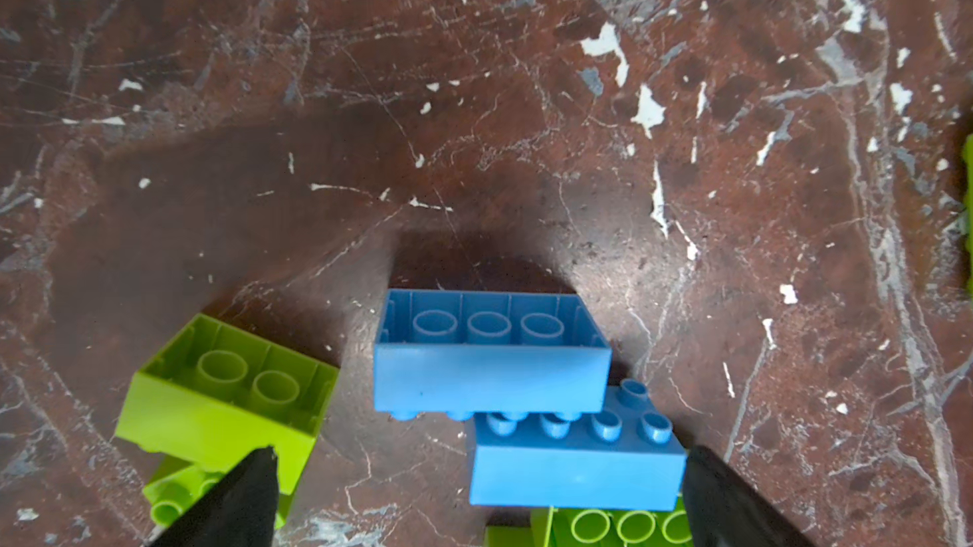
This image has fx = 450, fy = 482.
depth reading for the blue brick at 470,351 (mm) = 119
